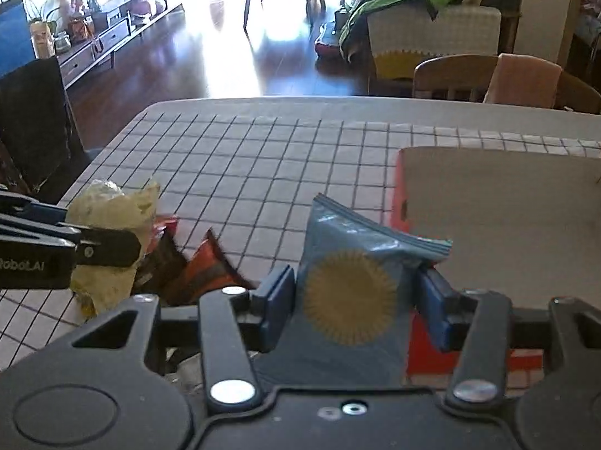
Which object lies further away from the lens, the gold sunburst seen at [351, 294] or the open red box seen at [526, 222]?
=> The open red box
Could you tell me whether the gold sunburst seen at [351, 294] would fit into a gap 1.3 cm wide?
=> Nope
